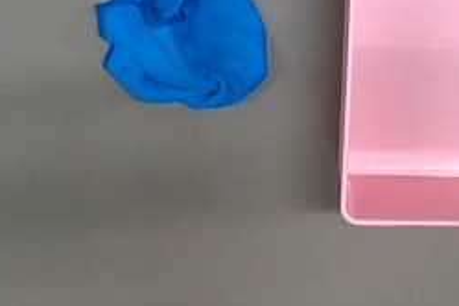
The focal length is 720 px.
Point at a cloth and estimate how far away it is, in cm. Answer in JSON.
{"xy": [183, 30], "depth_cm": 61.2}
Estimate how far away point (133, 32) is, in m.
0.614
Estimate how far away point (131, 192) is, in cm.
66.0
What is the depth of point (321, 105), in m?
0.642
